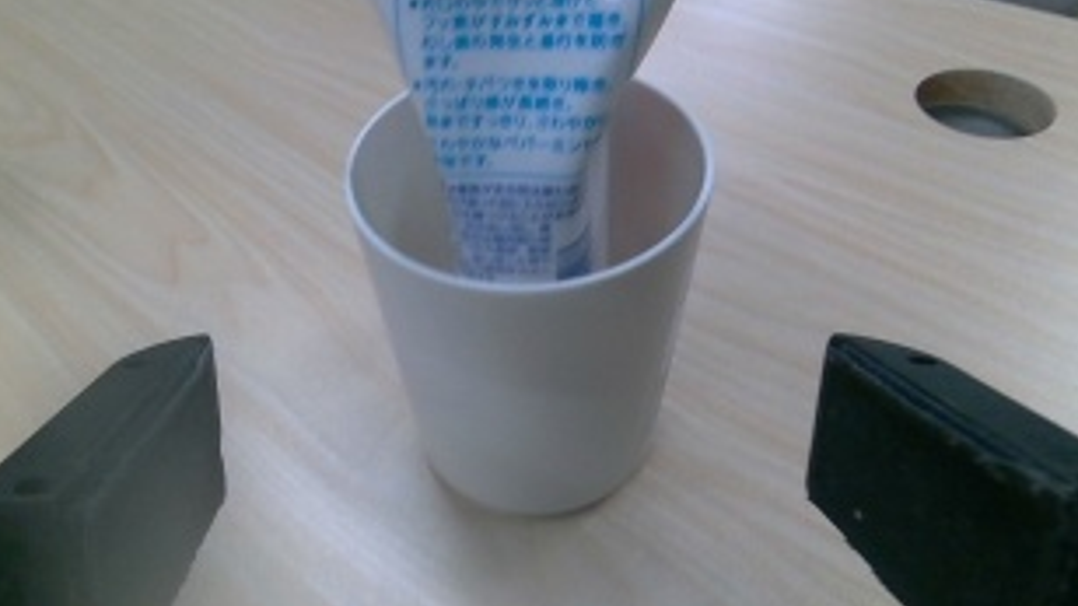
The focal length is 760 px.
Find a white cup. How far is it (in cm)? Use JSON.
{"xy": [530, 331], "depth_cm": 14.3}
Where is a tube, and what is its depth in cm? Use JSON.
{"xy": [519, 68], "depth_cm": 13.1}
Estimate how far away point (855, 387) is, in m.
0.086
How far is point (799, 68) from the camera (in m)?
0.338
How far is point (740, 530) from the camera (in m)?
0.201
